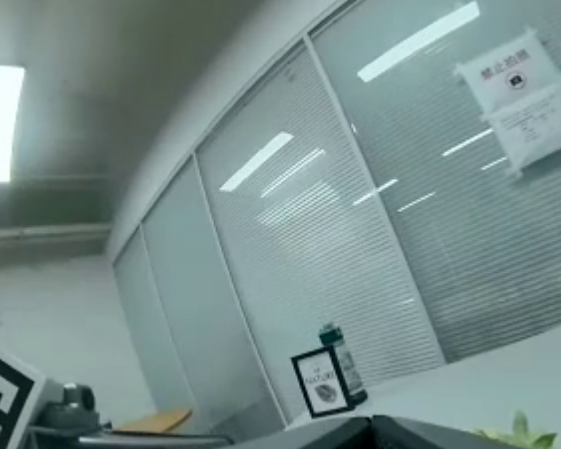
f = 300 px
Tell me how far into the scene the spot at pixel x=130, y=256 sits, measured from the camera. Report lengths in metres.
approximately 3.20 meters
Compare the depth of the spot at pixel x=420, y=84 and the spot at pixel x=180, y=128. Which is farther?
the spot at pixel x=180, y=128
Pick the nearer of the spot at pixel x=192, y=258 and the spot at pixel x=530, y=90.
the spot at pixel x=530, y=90
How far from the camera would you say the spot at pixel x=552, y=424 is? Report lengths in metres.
approximately 0.26 meters
